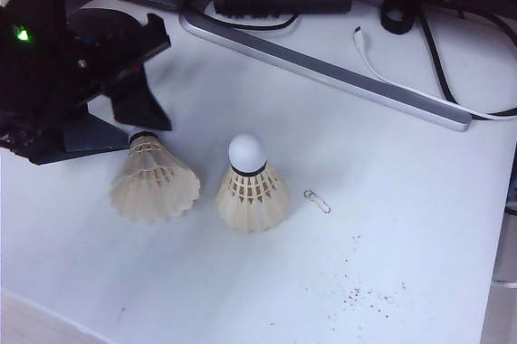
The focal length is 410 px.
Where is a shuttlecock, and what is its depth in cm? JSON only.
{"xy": [156, 187], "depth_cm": 33.6}
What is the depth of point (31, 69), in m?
0.24
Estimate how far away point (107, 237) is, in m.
0.33
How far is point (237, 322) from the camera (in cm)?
30.8
